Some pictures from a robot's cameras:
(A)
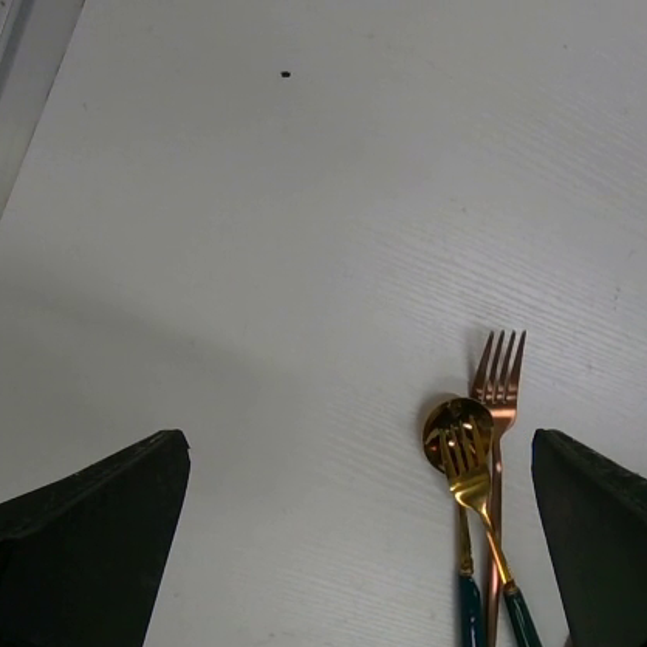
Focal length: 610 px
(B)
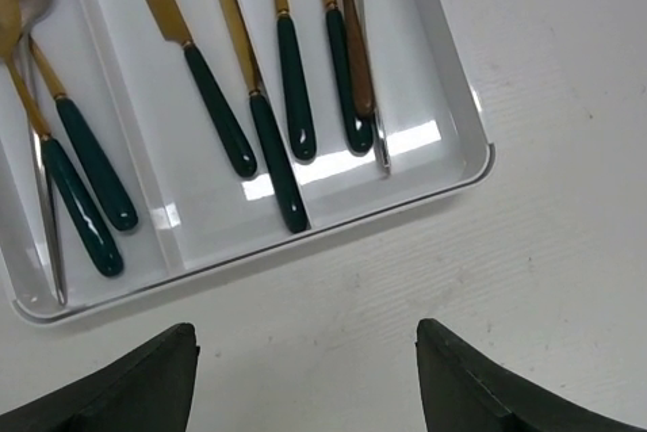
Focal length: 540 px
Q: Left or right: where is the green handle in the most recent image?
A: Left
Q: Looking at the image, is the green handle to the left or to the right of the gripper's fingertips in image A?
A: Right
